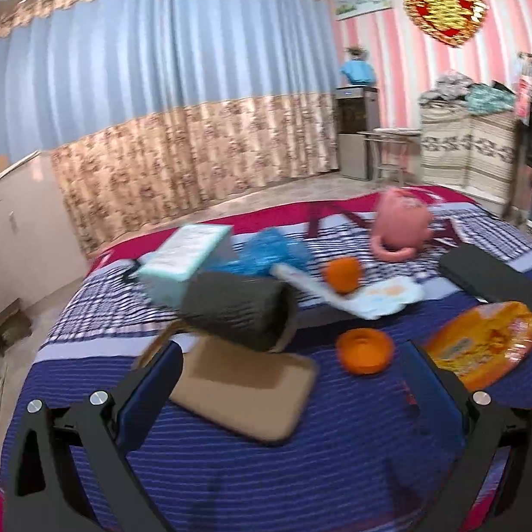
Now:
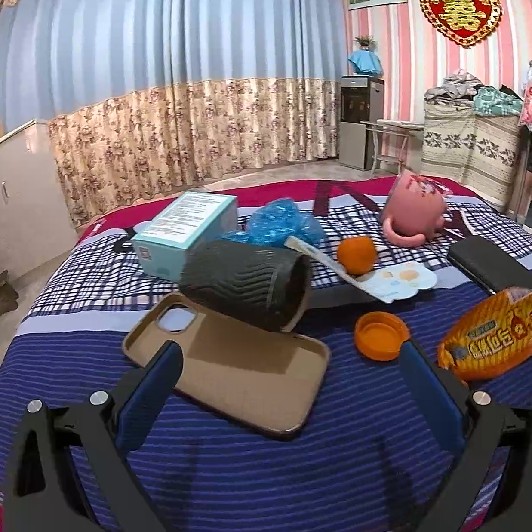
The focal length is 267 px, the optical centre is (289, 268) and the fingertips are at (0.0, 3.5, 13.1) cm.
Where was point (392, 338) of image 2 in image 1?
[378, 352]
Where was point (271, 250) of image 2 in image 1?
[256, 279]
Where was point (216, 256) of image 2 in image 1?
[210, 286]
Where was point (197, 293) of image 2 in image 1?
[195, 320]
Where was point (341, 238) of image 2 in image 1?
[331, 258]
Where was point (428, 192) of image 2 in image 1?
[411, 206]
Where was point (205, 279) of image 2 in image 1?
[200, 308]
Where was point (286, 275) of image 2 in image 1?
[272, 301]
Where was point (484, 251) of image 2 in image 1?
[471, 259]
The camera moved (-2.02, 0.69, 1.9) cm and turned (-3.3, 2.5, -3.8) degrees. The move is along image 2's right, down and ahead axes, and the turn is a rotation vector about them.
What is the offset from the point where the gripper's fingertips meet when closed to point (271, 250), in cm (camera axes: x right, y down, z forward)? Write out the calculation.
Same point in image 1: (256, 279)
Lens distortion: small
Corrected for the turn = (256, 279) rotated by (3.3, -2.5, 3.8) degrees = (244, 261)
Parallax in x = 244 − 271 = -27 px
Pixels from centre = 244 − 289 = -45 px
Depth = (focal length × move right − pixels from centre × move ahead) / parallax = (267 × (-2.02) − (-45) × 1.9) / (-27) = (-539.34 − (-85.5)) / (-27) = -453.84 / (-27) = 16.8 cm
Right of the camera = (x − centre x) × depth / focal length = (271 − 289) × 16.8 / 267 = -1.1 cm
Down from the camera = (y − centre y) × depth / focal length = (250 − 268) × 16.8 / 267 = -1.1 cm
Offset = (right, down, depth) − fingertips = (-1.1, -1.1, 16.8) − (0.0, 3.5, 13.1) = (-1.1, -4.6, 3.7) cm
Is that point where the fingertips would close? no
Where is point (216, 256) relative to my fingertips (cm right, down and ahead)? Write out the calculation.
Same point in image 1: (210, 286)
Lens distortion: too large to triangulate
Depth by eye ≈ 17.5 cm
Right of the camera = (x − centre x) × depth / focal length = (216 − 289) × 17.5 / 267 = -4.8 cm
Down from the camera = (y − centre y) × depth / focal length = (256 − 268) × 17.5 / 267 = -0.8 cm
Offset = (right, down, depth) − fingertips = (-4.8, -0.8, 17.5) − (0.0, 3.5, 13.1) = (-4.8, -4.3, 4.4) cm
Is that point where the fingertips would close? no
